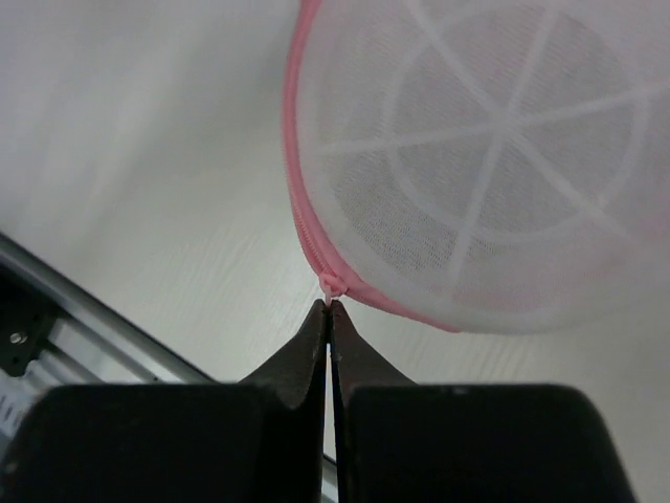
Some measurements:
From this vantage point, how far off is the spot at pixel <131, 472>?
3.0cm
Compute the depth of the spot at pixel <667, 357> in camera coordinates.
23.1cm
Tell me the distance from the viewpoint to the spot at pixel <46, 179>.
36.3cm
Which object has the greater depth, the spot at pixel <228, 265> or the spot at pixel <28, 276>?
the spot at pixel <28, 276>
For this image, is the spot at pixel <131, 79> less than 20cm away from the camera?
no
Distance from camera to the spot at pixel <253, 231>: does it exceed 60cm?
no
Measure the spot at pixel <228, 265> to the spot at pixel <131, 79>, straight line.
18.8cm
